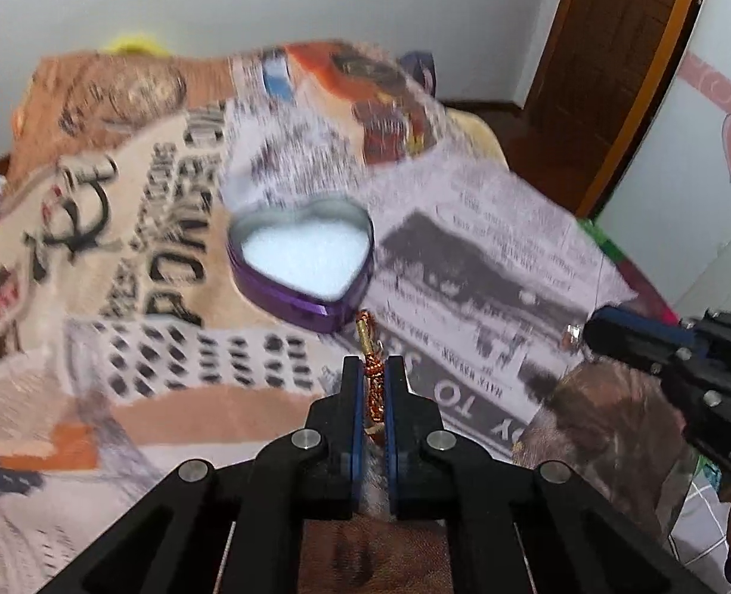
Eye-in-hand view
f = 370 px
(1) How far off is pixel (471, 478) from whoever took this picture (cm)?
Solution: 6.7
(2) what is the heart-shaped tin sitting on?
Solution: it's sitting on a cloth printed with words and pictures.
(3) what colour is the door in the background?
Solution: the door is dark brown.
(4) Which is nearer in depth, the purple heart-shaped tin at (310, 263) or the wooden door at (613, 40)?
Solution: purple heart-shaped tin
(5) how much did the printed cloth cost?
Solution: can't tell from the photo
